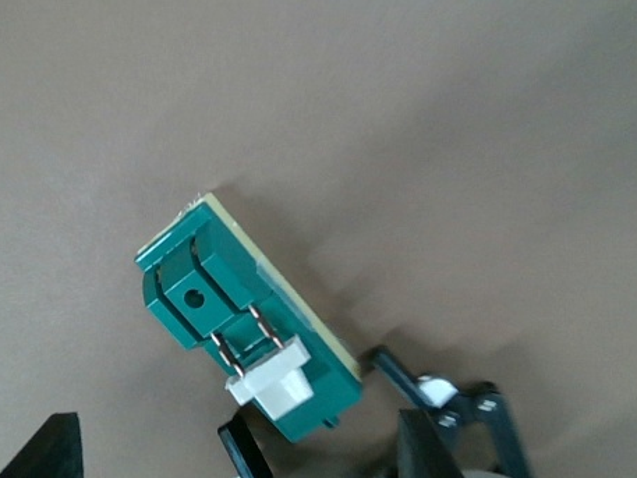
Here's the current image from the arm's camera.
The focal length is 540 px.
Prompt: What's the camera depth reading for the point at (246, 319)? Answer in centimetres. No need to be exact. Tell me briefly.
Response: Maybe 24 cm.

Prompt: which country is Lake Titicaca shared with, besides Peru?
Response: Bolivia

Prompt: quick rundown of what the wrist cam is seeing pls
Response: A teal plastic part with a pale yellowish edge and a white block on it sits against a plain grey-brown surface. Black gripper parts show along the bottom edge, and soft shadows fall to the right of the part.

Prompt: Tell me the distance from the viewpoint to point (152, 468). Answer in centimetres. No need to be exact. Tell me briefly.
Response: Depth: 31 cm.

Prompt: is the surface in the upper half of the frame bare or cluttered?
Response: Bare

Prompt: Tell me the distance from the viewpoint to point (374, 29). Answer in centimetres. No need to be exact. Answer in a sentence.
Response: Point (374, 29) sits about 24 cm away.

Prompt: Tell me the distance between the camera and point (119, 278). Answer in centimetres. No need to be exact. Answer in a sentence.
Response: The depth is 27 cm.

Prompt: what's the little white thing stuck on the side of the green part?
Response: It's a small white plastic block with two metal pins running into it, possibly a connector.

